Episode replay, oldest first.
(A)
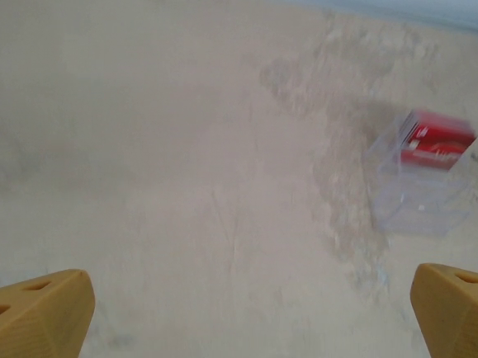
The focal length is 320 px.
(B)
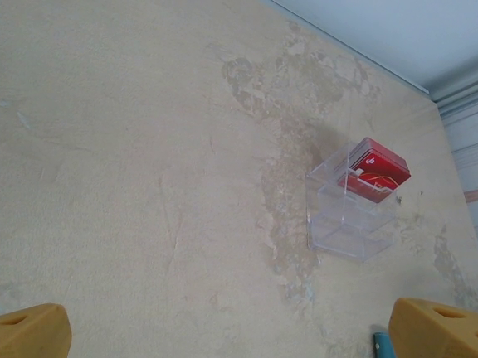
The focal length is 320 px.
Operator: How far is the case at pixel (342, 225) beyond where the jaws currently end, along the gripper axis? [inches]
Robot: Approximately 11.5 inches.
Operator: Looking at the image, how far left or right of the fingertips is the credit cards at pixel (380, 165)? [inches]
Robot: Estimate: 7.1 inches to the right.
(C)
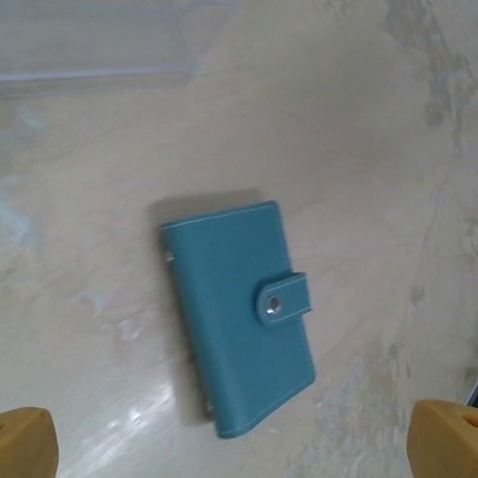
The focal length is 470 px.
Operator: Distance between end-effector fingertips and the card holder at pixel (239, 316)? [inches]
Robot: My estimate: 5.3 inches.
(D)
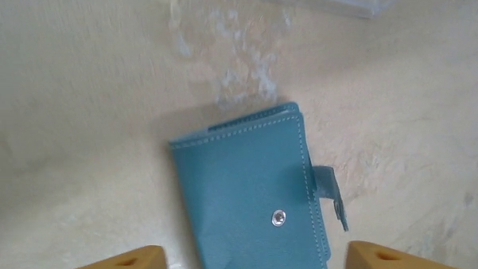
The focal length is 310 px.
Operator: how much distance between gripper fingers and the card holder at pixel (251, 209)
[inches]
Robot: Distance is 2.3 inches.
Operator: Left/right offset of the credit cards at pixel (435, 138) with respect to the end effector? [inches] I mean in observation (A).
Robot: 8.3 inches to the right or so.
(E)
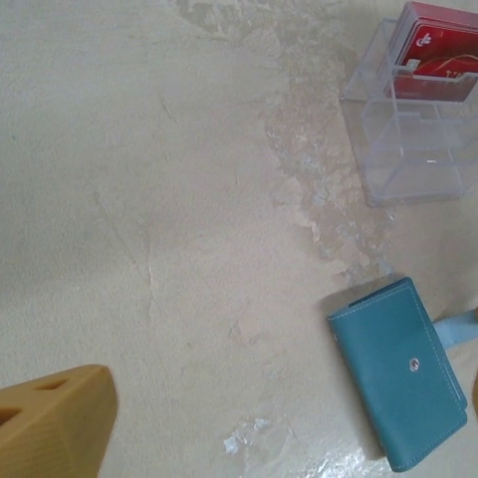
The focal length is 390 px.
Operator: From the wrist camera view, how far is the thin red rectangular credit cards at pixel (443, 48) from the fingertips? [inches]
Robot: Around 10.8 inches to the thin red rectangular credit cards at pixel (443, 48).
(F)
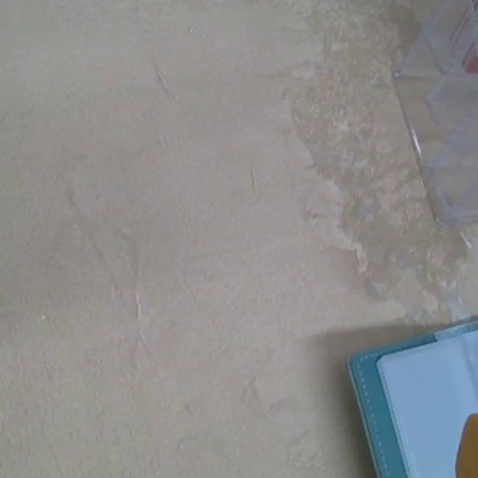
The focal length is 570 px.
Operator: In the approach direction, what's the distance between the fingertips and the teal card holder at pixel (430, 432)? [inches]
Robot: Approx. 4.6 inches.
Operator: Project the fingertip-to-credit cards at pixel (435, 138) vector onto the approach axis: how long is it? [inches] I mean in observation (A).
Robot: It's 10.5 inches.
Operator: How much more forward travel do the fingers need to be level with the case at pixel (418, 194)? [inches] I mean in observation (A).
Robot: Roughly 11.3 inches.
